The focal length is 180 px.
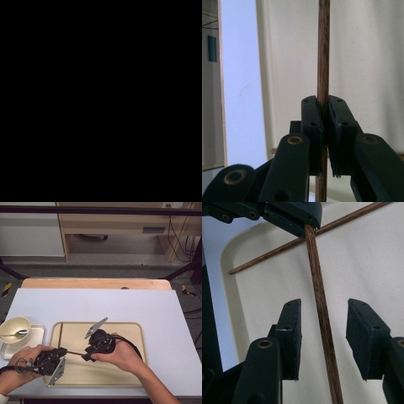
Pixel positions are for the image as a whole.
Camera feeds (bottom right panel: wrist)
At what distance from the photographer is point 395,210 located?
19.0 cm

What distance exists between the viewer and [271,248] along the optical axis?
0.214 metres

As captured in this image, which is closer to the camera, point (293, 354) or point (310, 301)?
point (293, 354)

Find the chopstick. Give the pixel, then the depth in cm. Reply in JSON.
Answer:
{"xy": [315, 273], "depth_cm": 12.2}

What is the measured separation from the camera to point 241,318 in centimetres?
19.3

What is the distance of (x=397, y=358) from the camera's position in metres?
0.061

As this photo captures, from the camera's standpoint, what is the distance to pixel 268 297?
0.196 metres

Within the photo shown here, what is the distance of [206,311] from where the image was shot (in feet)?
0.956

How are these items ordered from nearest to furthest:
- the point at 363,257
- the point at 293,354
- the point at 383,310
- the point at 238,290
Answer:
1. the point at 293,354
2. the point at 383,310
3. the point at 363,257
4. the point at 238,290

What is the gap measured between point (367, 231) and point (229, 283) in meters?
0.160

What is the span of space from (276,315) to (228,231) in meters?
0.140

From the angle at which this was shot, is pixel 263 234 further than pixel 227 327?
Yes

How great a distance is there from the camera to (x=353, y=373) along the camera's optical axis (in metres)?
0.154

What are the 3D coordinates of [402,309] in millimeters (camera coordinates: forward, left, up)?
(159, -89, -6)

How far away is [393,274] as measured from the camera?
17.0cm

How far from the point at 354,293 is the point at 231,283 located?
134 millimetres

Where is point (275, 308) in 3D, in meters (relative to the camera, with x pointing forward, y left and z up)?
(0.190, 0.028, -0.006)

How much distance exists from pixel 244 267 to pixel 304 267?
70mm
